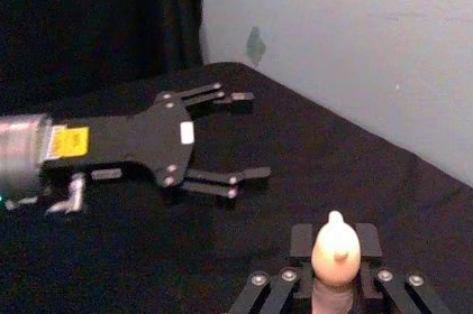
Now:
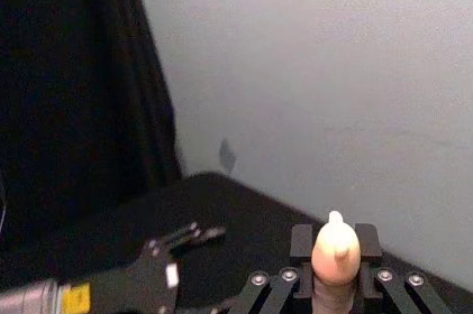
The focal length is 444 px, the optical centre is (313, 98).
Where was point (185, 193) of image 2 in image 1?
[207, 78]
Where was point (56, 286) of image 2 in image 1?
[49, 122]
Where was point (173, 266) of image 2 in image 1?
[189, 124]
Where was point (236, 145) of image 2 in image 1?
[267, 34]
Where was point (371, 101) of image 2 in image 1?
out of view
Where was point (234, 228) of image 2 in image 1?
[256, 117]
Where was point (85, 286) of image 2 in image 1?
[84, 128]
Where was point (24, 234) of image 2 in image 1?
[36, 99]
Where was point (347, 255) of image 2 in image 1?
moved
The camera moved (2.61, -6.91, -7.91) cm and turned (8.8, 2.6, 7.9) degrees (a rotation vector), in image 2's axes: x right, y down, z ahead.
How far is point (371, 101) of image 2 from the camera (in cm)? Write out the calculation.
Same point in image 1: out of view, so can't triangulate
Depth by eye ≈ 53.7 cm
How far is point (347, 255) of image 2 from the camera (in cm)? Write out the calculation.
Same point in image 1: it moved, so can't triangulate
Depth by eye ≈ 13.8 cm
